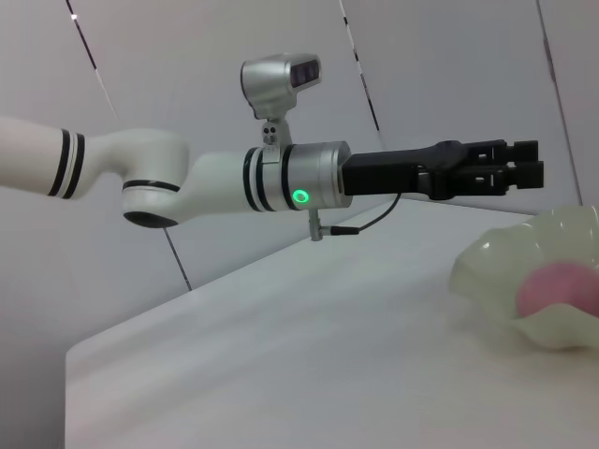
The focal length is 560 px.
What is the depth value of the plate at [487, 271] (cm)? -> 52.9
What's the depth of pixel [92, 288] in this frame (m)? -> 0.862
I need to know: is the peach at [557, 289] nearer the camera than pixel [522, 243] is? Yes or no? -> yes
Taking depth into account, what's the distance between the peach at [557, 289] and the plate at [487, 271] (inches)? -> 3.9
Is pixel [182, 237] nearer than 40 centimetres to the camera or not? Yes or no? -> no
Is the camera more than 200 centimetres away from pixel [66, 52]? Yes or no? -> no
